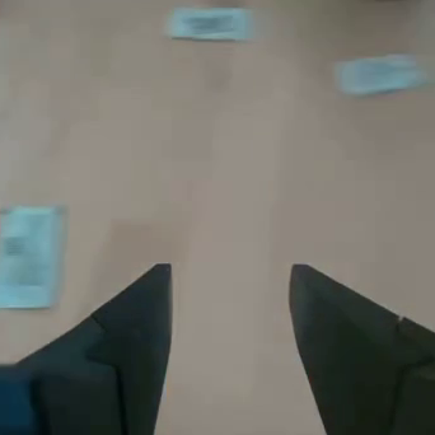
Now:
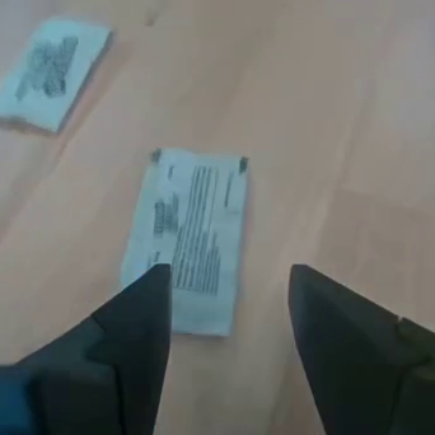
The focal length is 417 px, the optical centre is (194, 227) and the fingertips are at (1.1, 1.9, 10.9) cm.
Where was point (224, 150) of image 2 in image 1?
[49, 202]
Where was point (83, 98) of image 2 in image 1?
out of view
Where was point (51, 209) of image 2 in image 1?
out of view
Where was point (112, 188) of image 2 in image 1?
out of view
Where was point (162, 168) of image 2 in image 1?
[12, 218]
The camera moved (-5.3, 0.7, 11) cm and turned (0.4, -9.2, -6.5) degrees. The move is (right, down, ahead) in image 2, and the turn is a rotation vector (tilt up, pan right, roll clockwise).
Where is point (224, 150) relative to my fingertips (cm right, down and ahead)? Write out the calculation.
Same point in image 1: (49, 202)
Lens distortion: small
Corrected for the turn = (49, 202) rotated by (-0.4, 9.2, 6.5) degrees = (124, 194)
Parallax in x = 124 - 224 = -100 px
Pixels from centre = 124 - 194 = -70 px
Depth = (focal length · move right - pixels from centre · move ahead) / parallax = (417 · (-5.3) - (-70) · 11) / (-100) = (-2210.1 - (-770)) / (-100) = -1440.1 / (-100) = 14.4 cm
Right of the camera = (x - centre x) · depth / focal length = (224 - 194) · 14.4 / 417 = 1.0 cm
Down from the camera = (y - centre y) · depth / focal length = (150 - 227) · 14.4 / 417 = -2.7 cm
Offset = (right, down, depth) - fingertips = (1.0, -2.7, 14.4) - (1.1, 1.9, 10.9) = (-0.1, -4.6, 3.5) cm
Between the fingers? no
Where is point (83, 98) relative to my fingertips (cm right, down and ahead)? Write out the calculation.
Same point in image 1: out of view, so can't triangulate
Depth ≈ 15.9 cm
Right of the camera = (x - centre x) · depth / focal length = (83 - 194) · 15.9 / 417 = -4.2 cm
Down from the camera = (y - centre y) · depth / focal length = (98 - 227) · 15.9 / 417 = -4.9 cm
Offset = (right, down, depth) - fingertips = (-4.2, -4.9, 15.9) - (1.1, 1.9, 10.9) = (-5.3, -6.8, 5.0) cm
Between the fingers? no
